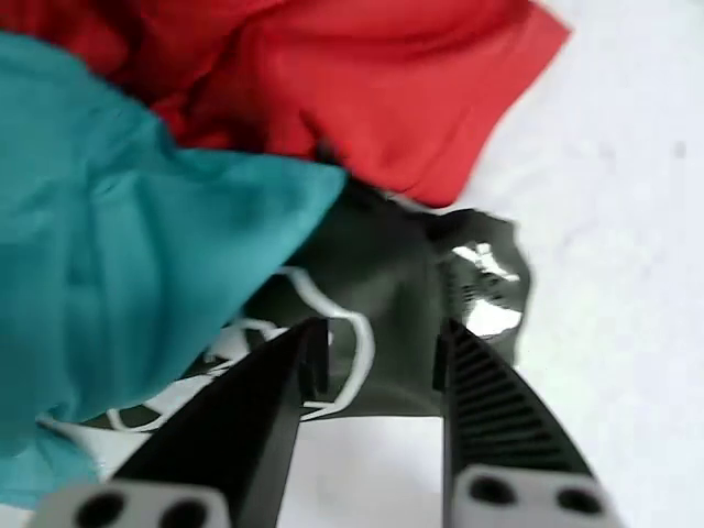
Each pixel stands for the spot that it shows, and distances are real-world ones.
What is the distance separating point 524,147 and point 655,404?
0.14 metres

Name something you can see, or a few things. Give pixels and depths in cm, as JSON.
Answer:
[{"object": "teal shirt", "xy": [143, 264], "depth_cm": 14.9}, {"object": "red shirt", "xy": [363, 78], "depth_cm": 13.9}, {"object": "dark grey printed shirt", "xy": [386, 298], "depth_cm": 15.4}]

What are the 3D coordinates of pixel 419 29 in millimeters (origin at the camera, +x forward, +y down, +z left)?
(144, -68, -20)

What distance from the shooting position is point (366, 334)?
6.24 inches

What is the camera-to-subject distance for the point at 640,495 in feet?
0.83

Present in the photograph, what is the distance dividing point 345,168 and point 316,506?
0.627 ft

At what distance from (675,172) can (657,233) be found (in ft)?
0.08

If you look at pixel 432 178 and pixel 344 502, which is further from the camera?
pixel 344 502

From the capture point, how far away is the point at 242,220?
0.485 feet

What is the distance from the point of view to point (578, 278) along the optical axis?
202 mm

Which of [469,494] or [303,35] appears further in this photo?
[303,35]

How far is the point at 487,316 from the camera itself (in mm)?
160

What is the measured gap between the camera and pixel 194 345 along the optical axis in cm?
15.2

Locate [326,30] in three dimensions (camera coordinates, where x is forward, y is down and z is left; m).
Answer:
(0.138, -0.064, 0.007)

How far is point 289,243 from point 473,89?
7.3 cm

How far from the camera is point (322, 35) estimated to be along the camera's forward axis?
0.14m

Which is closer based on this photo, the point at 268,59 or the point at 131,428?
the point at 268,59

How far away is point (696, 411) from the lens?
0.23 metres
